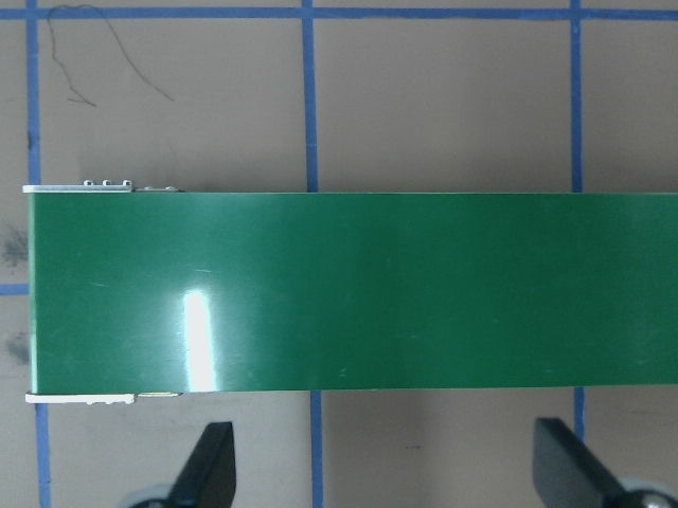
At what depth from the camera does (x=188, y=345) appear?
36.6 cm

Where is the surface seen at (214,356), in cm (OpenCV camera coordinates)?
(-9.8, 7.9, 36.7)

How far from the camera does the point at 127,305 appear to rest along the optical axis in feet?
1.19

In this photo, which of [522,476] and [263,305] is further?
[522,476]

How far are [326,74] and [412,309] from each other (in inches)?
8.72

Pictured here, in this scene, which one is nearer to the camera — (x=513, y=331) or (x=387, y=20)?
(x=513, y=331)

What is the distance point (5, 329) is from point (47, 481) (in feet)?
0.45

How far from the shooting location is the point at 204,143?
0.43 m

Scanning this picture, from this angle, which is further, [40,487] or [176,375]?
[40,487]

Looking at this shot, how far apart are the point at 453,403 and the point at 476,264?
143mm

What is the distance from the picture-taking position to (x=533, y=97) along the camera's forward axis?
443mm

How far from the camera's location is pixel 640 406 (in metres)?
0.45

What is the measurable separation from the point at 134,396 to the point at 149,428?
0.275ft

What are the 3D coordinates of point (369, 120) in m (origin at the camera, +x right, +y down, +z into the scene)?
(0.022, -0.117, 0.437)

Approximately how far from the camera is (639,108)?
0.45m

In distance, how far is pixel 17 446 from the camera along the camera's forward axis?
0.43 meters

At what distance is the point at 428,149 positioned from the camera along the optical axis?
44.0cm

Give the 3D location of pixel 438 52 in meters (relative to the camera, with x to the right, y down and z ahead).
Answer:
(0.083, -0.179, 0.439)

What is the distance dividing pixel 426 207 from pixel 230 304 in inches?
6.52

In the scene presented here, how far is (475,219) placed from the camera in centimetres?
37.7

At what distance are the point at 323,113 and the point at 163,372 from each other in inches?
9.93
